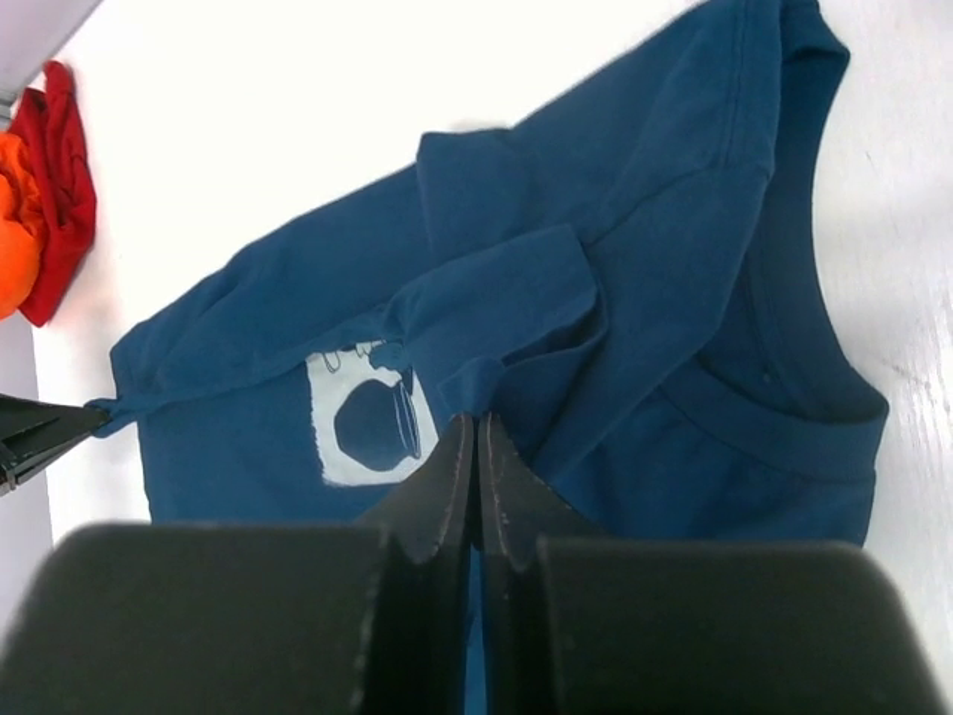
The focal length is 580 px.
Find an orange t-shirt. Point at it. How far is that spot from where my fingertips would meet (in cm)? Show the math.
Where the fingertips would meet: at (472, 433), depth ~ 14.9 cm
Orange t-shirt: at (24, 231), depth ~ 57.4 cm
Ahead = object depth - fingertip depth = 57.4 - 14.9 = 42.5 cm
Right of the fingertips ~ -45.1 cm
Down from the fingertips ~ -15.1 cm
Straight-line distance = sqrt(ahead**2 + right**2 + down**2) = sqrt(42.5**2 + (-45.1)**2 + (-15.1)**2) = 63.8 cm
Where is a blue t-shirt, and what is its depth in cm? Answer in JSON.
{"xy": [590, 271], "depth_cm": 23.5}
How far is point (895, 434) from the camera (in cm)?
21.8
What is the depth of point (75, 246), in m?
0.59
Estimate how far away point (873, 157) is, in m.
0.22
